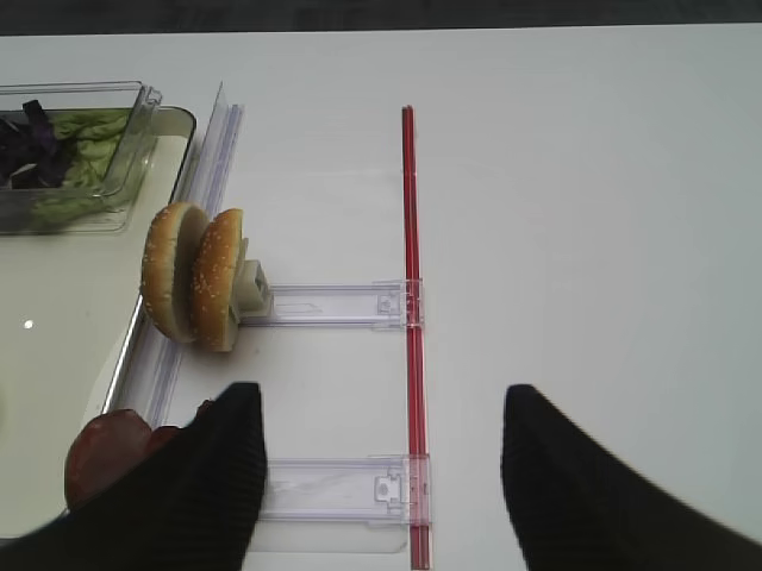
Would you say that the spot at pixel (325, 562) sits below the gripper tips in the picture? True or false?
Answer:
True.
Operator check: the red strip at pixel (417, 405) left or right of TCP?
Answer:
right
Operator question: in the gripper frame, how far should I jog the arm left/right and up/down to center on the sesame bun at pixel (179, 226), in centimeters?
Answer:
11.8 left and 2.9 down
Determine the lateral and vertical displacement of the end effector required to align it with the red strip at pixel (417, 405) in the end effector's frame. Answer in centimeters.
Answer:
2.2 right and 14.2 down
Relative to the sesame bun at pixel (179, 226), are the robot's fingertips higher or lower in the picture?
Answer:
Lower.
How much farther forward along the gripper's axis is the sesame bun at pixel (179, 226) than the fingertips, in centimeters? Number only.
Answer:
22.8
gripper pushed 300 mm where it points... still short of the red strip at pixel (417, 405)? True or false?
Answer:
False.
